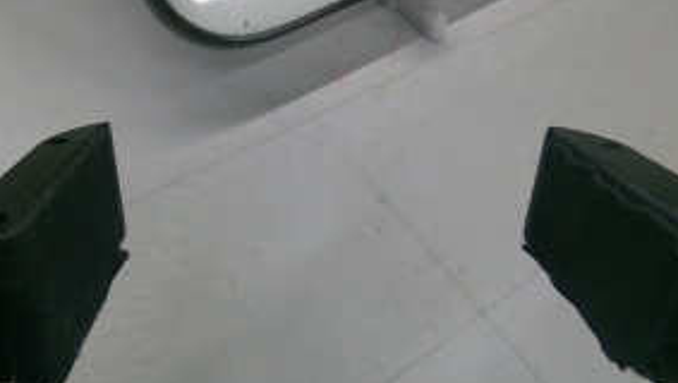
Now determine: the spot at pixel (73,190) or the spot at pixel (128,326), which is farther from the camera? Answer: spot at pixel (128,326)
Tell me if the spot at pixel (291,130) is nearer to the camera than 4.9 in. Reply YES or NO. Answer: NO.
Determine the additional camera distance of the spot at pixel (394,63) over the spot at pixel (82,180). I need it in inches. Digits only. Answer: 5.5
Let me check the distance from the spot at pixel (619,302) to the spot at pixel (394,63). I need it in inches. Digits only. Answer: 6.2
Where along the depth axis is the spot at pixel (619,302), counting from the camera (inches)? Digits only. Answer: 3.3
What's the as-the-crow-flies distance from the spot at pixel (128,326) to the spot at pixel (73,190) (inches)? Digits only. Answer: 3.2
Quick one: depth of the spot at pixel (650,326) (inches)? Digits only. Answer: 3.1
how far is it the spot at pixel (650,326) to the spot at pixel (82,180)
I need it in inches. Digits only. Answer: 3.5
